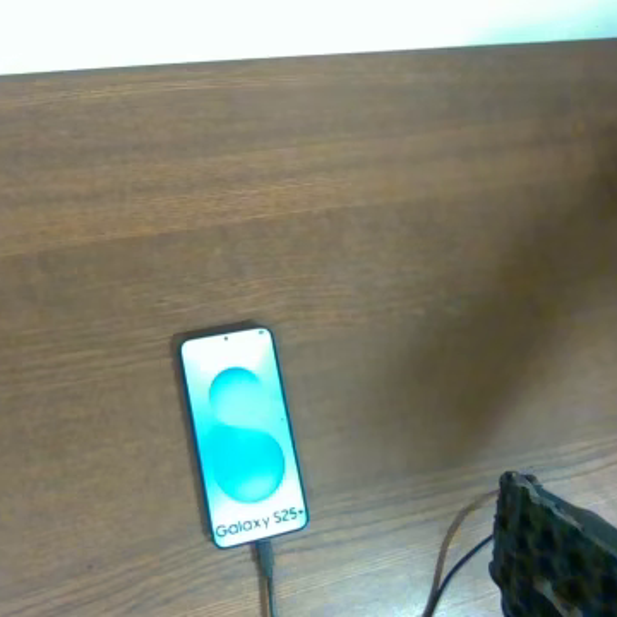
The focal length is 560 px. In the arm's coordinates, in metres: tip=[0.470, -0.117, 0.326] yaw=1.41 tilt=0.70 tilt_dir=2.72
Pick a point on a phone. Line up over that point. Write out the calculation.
Phone: pixel (244, 437)
Spot straight below the gripper: (144, 450)
Offset right in the image ~ 0.074 m
Offset up in the image ~ 0.010 m
Image right, in the arm's axes = (cos(yaw), sin(yaw)) = (cos(1.41), sin(1.41)) = (0.160, 0.987)
Image up, in the arm's axes = (-sin(yaw), cos(yaw)) = (-0.987, 0.160)
Move = offset right * image right + offset up * image up = 0.074 * (0.160, 0.987) + 0.010 * (-0.987, 0.160) = (0.002, 0.075) m
Goal = tip + move = (0.470, -0.117) + (0.002, 0.075) = (0.472, -0.042) m
Length of the move = sqrt(0.002**2 + 0.075**2) = 0.075 m
Lined up before moving (within 0.02 m)? 0.075 >= 0.02, so no
